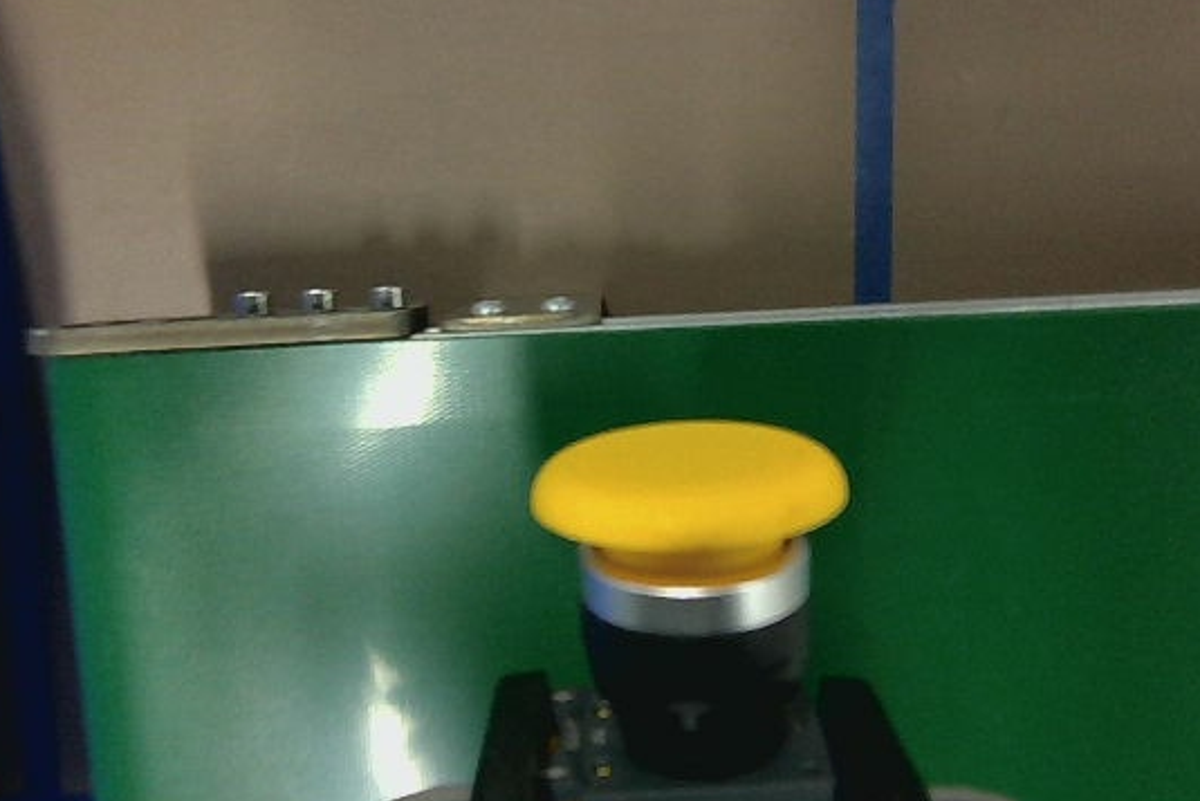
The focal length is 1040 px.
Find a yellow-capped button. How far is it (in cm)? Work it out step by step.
Position in the image: (680, 503)
Edges: (532, 501), (846, 501)
Apparent size = 846 - 532 = 314 px
Real size: about 4.4 cm
Distance = focal length * real size / apparent size = 1040 * 4.4 / 314 = 14.6 cm
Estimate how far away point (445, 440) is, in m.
0.221
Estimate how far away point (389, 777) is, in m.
0.230
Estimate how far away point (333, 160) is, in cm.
27.9
